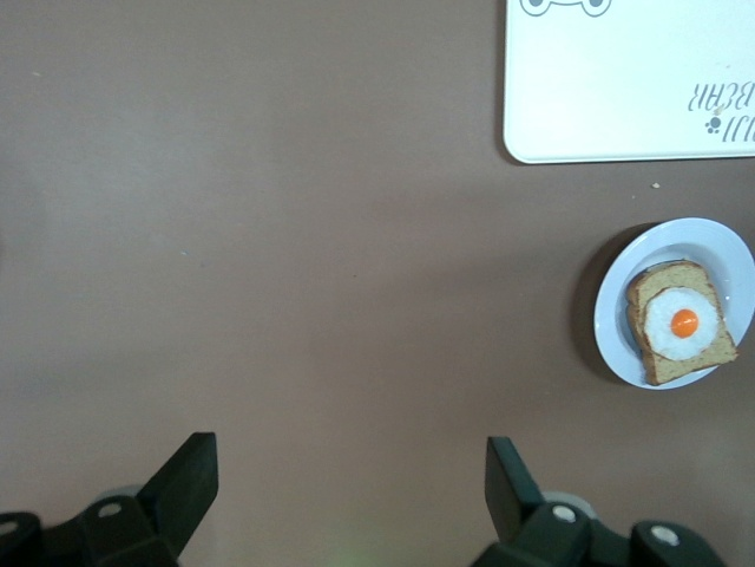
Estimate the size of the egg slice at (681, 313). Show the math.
Physical span ≈ 8.9 cm
Endpoints: (678, 359), (684, 288)
Apparent span = √((684 - 678)² + (359 - 288)²) = 71 px
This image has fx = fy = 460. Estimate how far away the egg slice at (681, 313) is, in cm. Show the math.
Distance = focal length · physical span / apparent span = 460 · 8.9 / 71 = 57.7 cm
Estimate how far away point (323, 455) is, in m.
0.583
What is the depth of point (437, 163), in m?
0.515
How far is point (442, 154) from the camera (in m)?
0.513
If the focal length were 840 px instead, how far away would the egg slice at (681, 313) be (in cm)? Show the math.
Distance = focal length · physical span / apparent span = 840 · 8.9 / 71 = 105.3 cm
